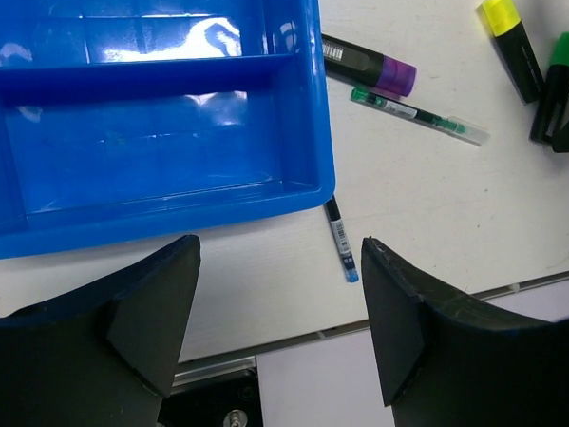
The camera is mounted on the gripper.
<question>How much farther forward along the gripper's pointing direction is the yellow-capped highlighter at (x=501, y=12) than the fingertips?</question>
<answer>Approx. 25.6 cm.</answer>
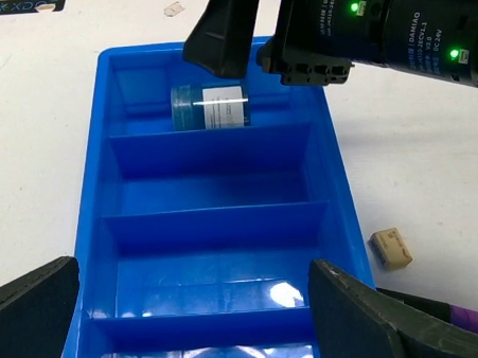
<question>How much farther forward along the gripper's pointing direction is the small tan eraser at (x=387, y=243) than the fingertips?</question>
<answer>Approx. 13.2 cm.</answer>
